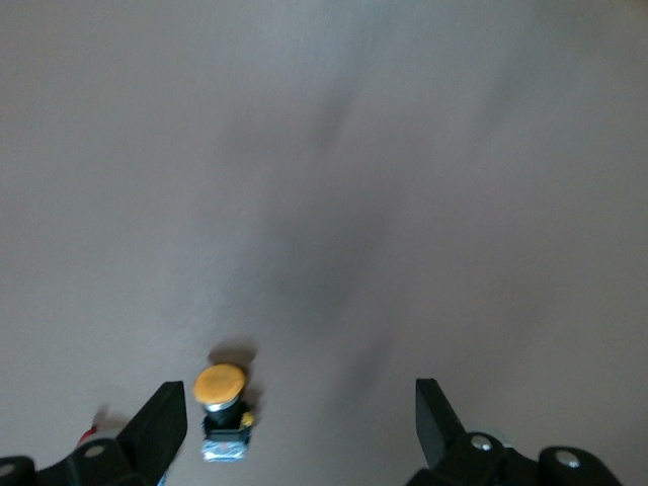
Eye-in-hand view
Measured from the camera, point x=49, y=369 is 32.4 cm away.
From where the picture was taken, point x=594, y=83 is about 23.7 cm away.
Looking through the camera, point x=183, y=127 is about 24.9 cm away.
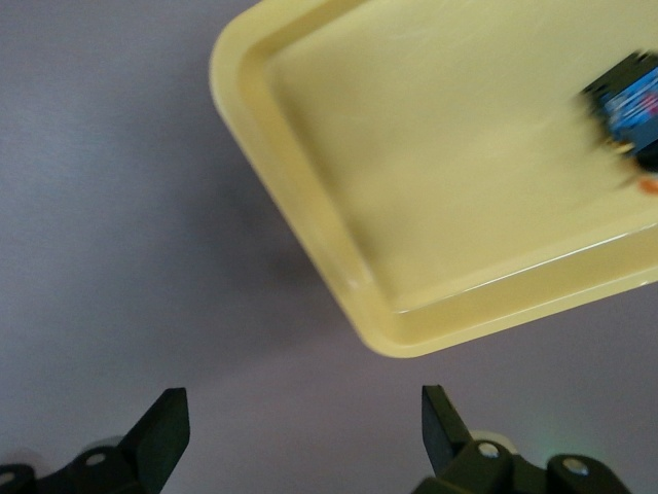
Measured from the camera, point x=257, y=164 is 23.9 cm away.
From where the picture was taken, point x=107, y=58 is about 23.0 cm away.
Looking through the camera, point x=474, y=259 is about 30.2 cm away.
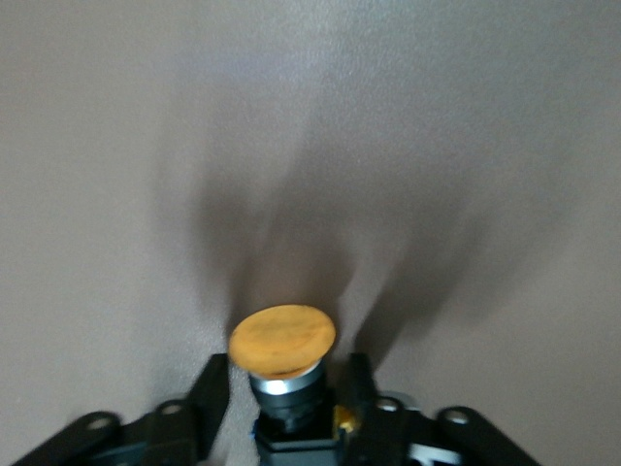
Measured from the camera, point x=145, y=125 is 14.1 cm away.
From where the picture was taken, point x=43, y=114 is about 14.2 cm away.
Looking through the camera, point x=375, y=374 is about 16.1 cm away.
